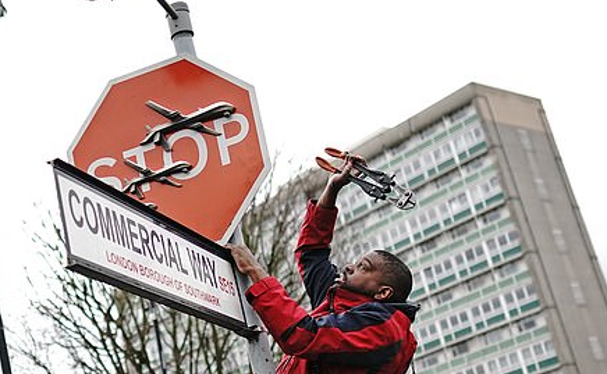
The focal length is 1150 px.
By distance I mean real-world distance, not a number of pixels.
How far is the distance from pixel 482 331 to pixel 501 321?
1.68 m

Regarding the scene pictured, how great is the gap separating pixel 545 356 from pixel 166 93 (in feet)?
226

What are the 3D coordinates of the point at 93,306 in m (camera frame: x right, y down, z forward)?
(-3.51, 2.01, 19.05)

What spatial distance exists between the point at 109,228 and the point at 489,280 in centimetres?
7253

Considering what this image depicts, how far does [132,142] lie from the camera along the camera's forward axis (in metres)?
3.96

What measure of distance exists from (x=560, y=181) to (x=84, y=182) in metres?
77.4

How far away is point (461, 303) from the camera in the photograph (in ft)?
248

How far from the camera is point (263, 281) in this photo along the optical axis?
11.7 feet

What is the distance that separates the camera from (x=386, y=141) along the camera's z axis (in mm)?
79371

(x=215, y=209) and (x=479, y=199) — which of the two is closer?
(x=215, y=209)

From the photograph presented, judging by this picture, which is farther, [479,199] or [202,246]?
[479,199]

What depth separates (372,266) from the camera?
3758mm

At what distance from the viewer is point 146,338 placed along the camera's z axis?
1915 cm

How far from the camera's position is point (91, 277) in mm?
2947

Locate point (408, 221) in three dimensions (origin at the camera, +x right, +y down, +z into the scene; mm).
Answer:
(7213, 2393, 79172)

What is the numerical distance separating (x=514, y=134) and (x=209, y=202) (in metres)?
73.8

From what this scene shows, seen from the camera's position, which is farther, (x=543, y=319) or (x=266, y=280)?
(x=543, y=319)

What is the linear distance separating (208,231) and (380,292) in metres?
0.60

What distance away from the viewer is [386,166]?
78.9m

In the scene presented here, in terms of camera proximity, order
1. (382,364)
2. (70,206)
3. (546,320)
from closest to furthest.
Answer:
(70,206) < (382,364) < (546,320)

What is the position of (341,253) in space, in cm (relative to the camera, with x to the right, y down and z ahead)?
(85, 148, 2542)

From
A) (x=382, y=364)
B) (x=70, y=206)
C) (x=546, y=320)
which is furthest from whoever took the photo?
(x=546, y=320)

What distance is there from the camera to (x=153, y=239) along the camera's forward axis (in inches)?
131
